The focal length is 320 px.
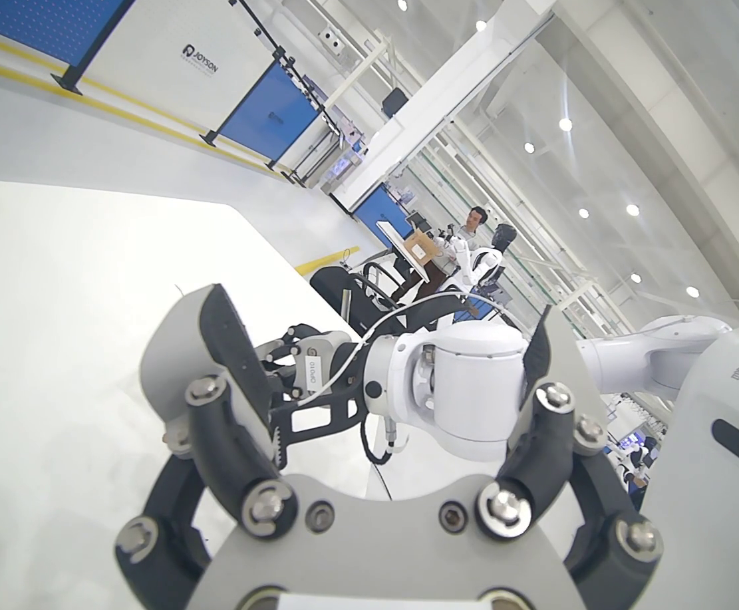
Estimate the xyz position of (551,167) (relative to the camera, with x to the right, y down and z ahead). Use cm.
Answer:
(287.4, -217.0, 473.6)

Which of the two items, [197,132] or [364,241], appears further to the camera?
[364,241]

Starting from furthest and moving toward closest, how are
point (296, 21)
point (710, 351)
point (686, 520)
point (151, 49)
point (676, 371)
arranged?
point (296, 21), point (151, 49), point (676, 371), point (710, 351), point (686, 520)

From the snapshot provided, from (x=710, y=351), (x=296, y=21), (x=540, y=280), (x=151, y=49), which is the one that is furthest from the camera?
(x=540, y=280)

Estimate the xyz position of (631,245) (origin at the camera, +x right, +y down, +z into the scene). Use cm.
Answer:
(398.3, -90.7, 447.8)

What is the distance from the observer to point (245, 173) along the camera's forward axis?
3578 mm

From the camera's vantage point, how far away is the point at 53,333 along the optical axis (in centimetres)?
29.6

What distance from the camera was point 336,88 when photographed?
4.74m

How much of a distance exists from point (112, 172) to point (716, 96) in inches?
189.02

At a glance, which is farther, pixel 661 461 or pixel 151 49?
pixel 151 49

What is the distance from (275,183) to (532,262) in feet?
14.33

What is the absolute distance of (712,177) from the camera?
110.84 inches

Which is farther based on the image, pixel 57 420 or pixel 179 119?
pixel 179 119

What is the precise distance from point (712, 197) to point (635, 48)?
5.684 ft

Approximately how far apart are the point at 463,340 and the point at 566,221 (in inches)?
238.64

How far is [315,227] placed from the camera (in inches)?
164.52

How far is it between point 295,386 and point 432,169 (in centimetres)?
616.8

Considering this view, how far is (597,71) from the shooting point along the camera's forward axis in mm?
3072

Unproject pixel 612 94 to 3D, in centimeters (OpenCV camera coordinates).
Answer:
(268.6, -233.3, 313.3)

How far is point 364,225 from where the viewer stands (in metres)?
6.11

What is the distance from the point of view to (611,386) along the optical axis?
18.12 inches

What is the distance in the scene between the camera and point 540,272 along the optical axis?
5.45 metres

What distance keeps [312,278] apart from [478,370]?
4.044 ft
